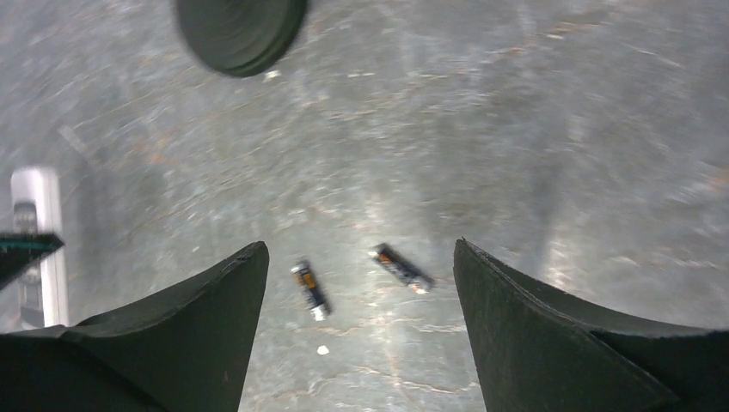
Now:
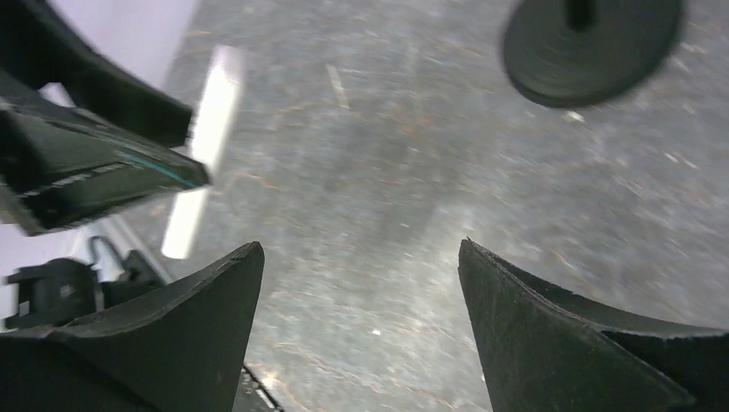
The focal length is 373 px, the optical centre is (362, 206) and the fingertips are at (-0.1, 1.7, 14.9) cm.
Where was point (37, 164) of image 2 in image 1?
out of view
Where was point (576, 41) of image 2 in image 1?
[234, 5]
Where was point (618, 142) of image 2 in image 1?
[312, 80]
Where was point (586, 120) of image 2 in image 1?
[282, 73]
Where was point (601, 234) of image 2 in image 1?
[338, 170]
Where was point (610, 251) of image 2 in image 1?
[351, 181]
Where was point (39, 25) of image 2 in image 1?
out of view
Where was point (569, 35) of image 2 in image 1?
[225, 4]
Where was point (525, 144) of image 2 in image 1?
[249, 120]
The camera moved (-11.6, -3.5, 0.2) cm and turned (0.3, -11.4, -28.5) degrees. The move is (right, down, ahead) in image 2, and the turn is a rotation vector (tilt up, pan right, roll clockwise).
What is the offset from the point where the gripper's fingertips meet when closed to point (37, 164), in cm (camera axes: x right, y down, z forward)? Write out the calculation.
Same point in image 1: out of view, so can't triangulate
Depth ≈ 17.1 cm
Right of the camera ≈ -15.1 cm
Down from the camera ≈ -2.0 cm
From the fingertips = (right, down, depth) - fingertips = (-15.1, -2.0, 17.1) - (-0.1, 1.7, 14.9) = (-15.0, -3.7, 2.2) cm
Is that point where the fingertips would close? no
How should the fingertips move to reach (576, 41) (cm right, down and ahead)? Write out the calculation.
Same point in image 1: (234, 5)
Lens distortion: small
Corrected for the turn = (234, 5) rotated by (-0.3, 11.4, 28.5) degrees = (416, -7)
Disparity in x = 416 - 576 = -160 px
Pixels from centre = 416 - 362 = 54 px
Depth = (focal length * move right - pixels from centre * move ahead) / disparity = (373 * (-11.6) - 54 * 0.2) / (-160) = (-4326.8 - 10.8) / (-160) = -4337.6 / (-160) = 27.1 cm
Right of the camera ≈ 15.7 cm
Down from the camera ≈ -12.2 cm
From the fingertips = (right, down, depth) - fingertips = (15.7, -12.2, 27.1) - (-0.1, 1.7, 14.9) = (15.8, -13.9, 12.2) cm
Is that point where the fingertips would close? no
